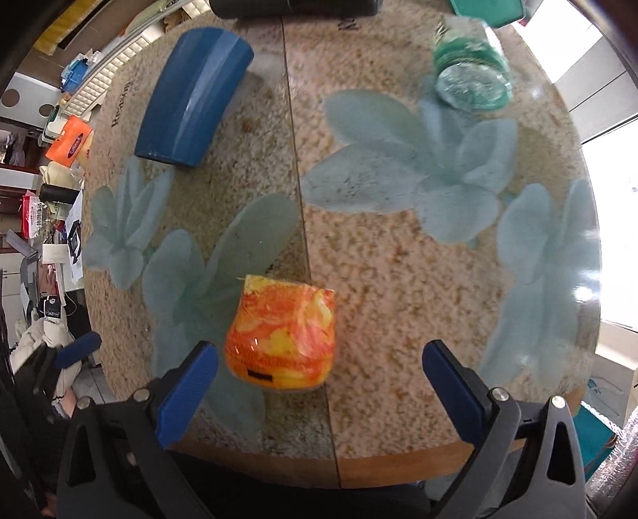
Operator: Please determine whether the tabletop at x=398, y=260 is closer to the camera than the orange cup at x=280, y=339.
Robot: no
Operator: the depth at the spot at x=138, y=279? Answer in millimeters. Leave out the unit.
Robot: 201
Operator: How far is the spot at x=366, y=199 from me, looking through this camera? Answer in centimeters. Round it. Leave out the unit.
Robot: 17
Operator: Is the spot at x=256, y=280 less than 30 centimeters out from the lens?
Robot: yes
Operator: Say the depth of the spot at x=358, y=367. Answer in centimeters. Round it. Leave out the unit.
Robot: 18
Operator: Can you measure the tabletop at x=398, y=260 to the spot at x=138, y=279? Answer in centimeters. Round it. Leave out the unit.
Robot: 25
